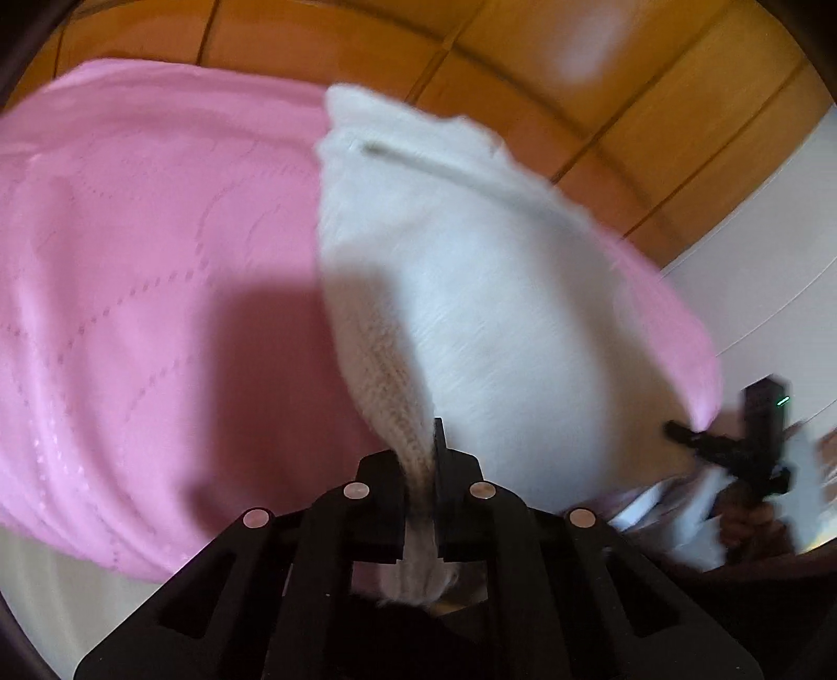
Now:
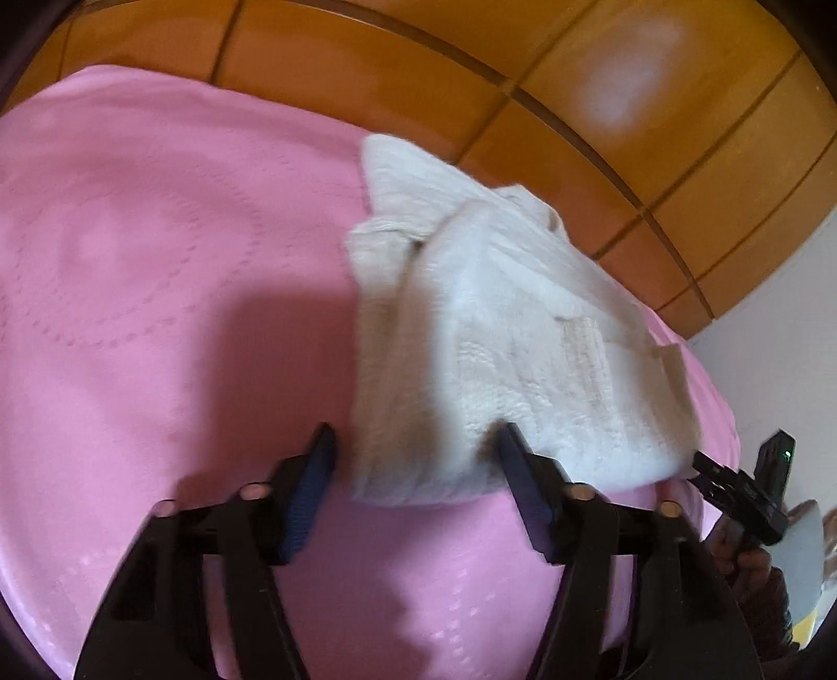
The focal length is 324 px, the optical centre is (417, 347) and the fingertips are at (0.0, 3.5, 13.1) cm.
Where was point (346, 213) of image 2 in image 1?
[316, 135]
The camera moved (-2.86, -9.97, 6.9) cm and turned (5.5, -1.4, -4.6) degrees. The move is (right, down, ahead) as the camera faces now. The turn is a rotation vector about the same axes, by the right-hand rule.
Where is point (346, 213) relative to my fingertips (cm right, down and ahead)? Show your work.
In image 1: (316, 135)
Lens distortion: too large to triangulate
Depth: about 22.6 cm
Right of the camera: about -5.4 cm
Down from the camera: about -10.2 cm
Offset = (right, down, depth) - fingertips = (-5.4, -10.2, 22.6) - (0.0, 3.5, 13.1) = (-5.4, -13.7, 9.5) cm
Between the fingers? no
